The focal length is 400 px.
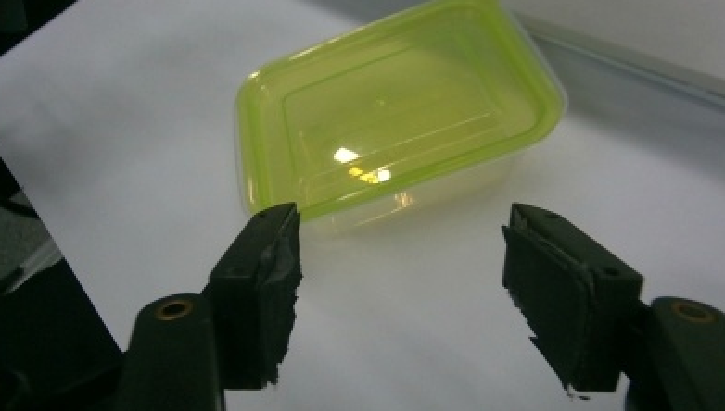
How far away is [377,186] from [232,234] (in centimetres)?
11.2

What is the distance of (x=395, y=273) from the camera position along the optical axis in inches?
8.38

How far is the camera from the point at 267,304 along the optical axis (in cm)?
7.3

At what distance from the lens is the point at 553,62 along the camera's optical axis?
0.249 metres

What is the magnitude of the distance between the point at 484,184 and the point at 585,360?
0.162 m

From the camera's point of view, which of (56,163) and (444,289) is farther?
(56,163)

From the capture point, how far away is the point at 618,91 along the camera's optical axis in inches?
9.00

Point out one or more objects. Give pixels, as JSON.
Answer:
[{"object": "container", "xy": [397, 110]}]

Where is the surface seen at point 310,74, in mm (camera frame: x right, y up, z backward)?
(-30, 76, -236)

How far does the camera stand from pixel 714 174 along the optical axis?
194 millimetres

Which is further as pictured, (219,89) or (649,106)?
(219,89)

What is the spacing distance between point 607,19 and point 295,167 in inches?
7.93

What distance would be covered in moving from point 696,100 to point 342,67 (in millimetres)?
194

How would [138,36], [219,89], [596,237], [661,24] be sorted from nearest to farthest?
[596,237], [661,24], [219,89], [138,36]

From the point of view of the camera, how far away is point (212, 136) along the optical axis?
0.294 m

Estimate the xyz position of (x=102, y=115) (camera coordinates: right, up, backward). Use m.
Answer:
(-0.214, 0.074, -0.334)

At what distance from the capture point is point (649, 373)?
61 mm

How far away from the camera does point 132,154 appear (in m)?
0.305
